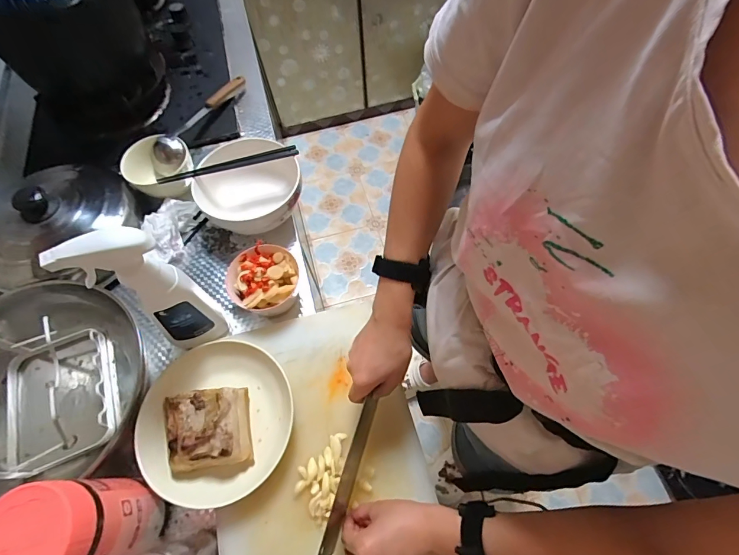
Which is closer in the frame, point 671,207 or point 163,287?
point 671,207

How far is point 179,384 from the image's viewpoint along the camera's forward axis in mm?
541

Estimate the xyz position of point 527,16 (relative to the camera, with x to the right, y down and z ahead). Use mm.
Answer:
(78, -130, 192)

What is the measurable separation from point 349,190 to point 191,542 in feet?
4.839

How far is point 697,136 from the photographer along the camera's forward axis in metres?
0.140

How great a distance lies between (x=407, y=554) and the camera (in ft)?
1.284

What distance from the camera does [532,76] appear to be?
200 millimetres

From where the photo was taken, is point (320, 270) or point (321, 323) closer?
point (321, 323)

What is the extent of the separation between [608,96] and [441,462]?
3.918 ft

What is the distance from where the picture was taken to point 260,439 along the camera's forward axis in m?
0.517

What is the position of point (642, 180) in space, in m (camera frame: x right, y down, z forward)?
(0.120, -0.042, 0.169)

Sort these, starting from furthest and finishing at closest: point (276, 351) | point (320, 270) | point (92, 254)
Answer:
point (320, 270) → point (276, 351) → point (92, 254)

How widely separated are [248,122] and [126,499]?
2.343ft

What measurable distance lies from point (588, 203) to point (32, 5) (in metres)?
0.831

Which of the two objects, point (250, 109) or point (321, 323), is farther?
point (250, 109)

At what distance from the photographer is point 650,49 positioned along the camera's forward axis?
0.491 ft

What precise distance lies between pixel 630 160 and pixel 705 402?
0.368 ft

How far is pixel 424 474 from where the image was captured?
1.625 feet

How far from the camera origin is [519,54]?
0.203 m

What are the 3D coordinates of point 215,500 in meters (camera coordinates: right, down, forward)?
(-0.187, 0.270, 0.467)

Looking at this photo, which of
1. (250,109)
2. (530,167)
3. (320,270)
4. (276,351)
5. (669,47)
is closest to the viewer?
(669,47)

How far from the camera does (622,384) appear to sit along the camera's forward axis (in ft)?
0.654

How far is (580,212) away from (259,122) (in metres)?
0.796
